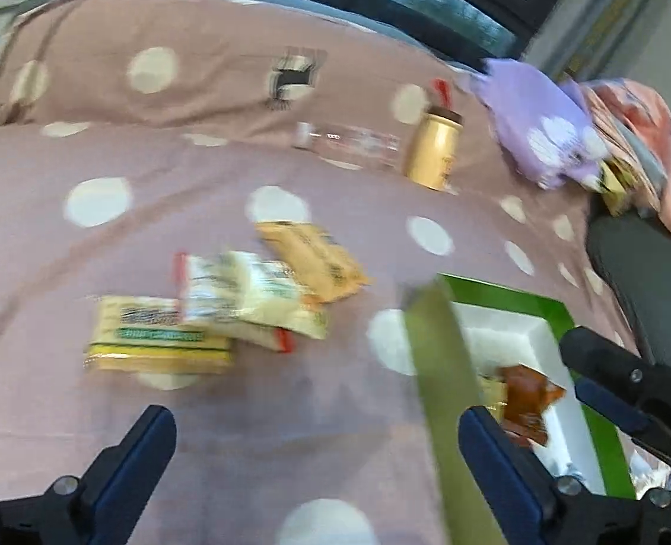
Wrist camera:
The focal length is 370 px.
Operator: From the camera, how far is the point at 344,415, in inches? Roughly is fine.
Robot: Maybe 10 in.
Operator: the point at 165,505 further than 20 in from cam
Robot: nope
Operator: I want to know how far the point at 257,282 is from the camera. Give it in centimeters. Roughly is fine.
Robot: 25 cm, roughly.
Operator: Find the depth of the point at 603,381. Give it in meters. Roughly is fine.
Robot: Maybe 0.11 m.
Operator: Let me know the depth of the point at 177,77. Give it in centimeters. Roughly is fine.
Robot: I'd estimate 42 cm.
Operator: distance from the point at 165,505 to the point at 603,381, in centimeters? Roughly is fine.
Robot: Best guess: 24 cm.
